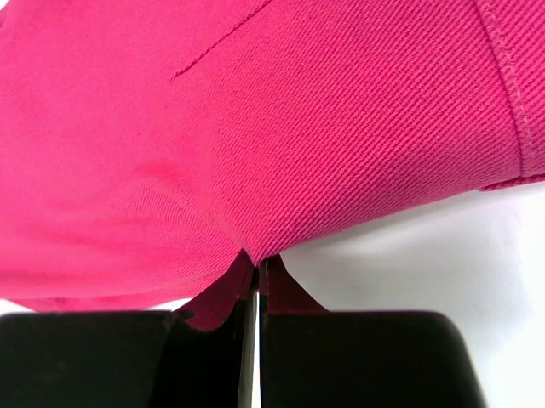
Question: So how far is the spot at <125, 347> from the trousers at <255, 127>, in centimeters? Reply in plain English.
Answer: Approximately 10.5 cm.

Question: So how far is the spot at <266, 143> from the spot at <513, 182>, in centimeters? Reply in plain English.
Answer: Approximately 8.7 cm.

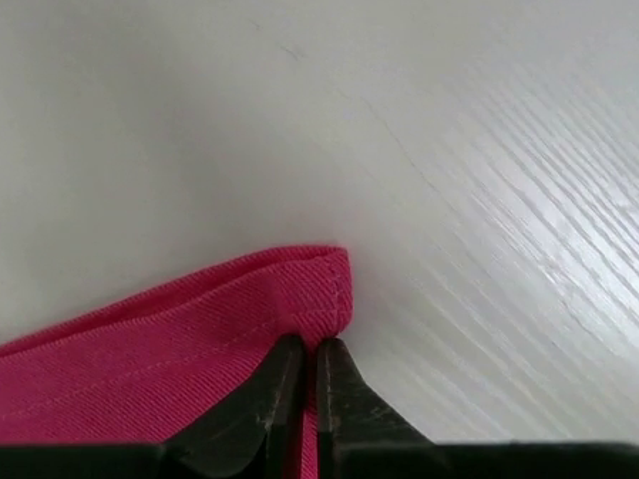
Question: So how far is the trousers at <91, 378> from the spot at <471, 71>, in centimeters? Reply in plain English.
Answer: Approximately 12.8 cm.

Question: So how far is the spot at <466, 321> from the spot at <370, 7>, in centimeters? Reply in plain English.
Answer: Approximately 8.0 cm.

